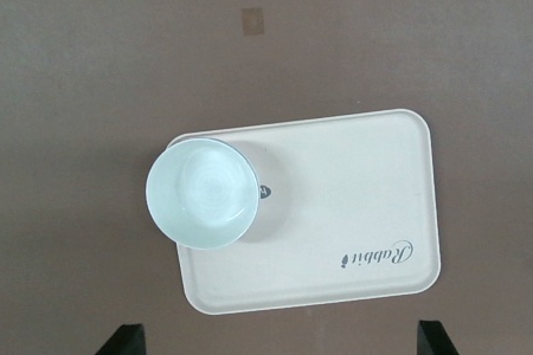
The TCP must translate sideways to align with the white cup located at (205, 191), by 11 cm to the left.
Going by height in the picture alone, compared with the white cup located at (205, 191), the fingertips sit lower.
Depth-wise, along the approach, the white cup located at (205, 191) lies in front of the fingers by 36 cm.
